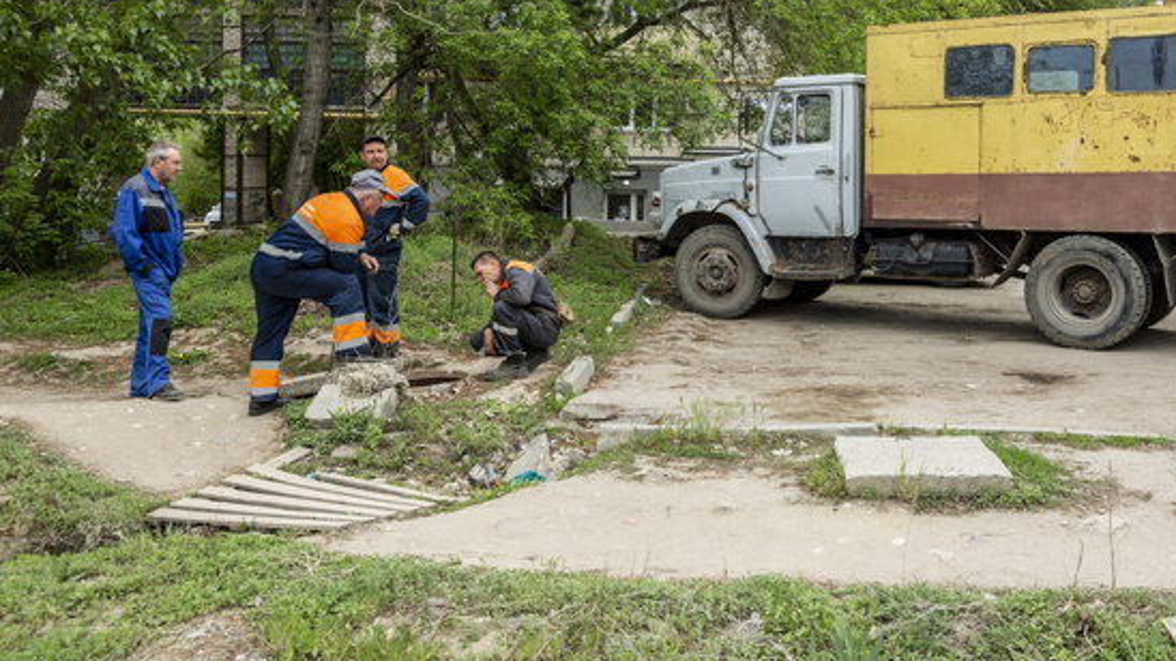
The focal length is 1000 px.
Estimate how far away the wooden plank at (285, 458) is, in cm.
571.5
